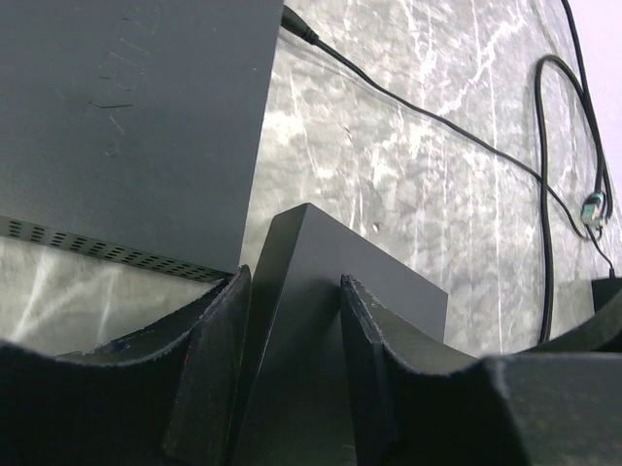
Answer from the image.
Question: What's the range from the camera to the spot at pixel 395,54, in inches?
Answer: 10in

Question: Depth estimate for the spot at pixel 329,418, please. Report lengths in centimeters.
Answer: 14cm

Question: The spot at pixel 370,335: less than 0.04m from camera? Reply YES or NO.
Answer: NO

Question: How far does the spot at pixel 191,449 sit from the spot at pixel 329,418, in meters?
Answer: 0.07m

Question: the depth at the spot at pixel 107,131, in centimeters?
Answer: 11cm

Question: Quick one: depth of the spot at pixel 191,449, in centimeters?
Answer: 8cm

